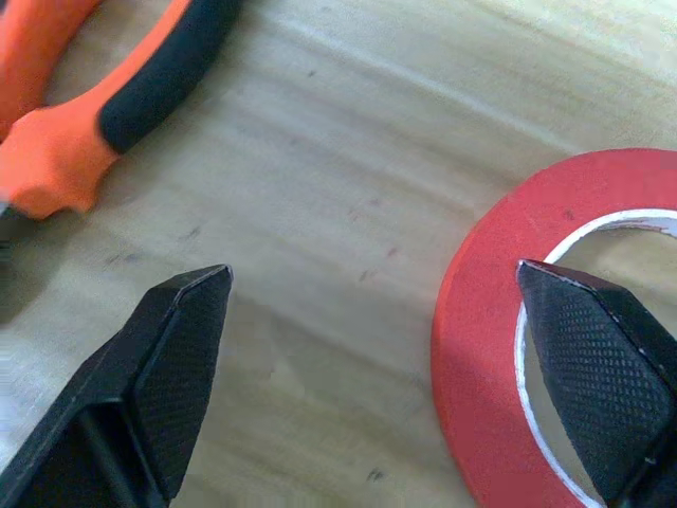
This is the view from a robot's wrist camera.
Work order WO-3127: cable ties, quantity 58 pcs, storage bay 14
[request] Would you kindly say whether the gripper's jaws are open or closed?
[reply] Open
[request] From the camera, how far is the surface at (195, 246)? (in m)
[reply] It's roughly 0.114 metres from the lens.
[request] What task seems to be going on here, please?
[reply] Possibly picking up the ring-shaped roll
[request] What's the camera depth reading for the pliers at pixel (105, 86)? (in m)
[reply] Its depth is about 0.105 metres.
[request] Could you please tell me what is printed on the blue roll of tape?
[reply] The roll of tape is actually red, and no printing is visible on it.
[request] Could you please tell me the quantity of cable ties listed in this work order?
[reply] 58 pcs
[request] How far away does the surface at (472, 35) sit from the point where this was shot? (in m)
[reply] The depth is 0.129 metres.
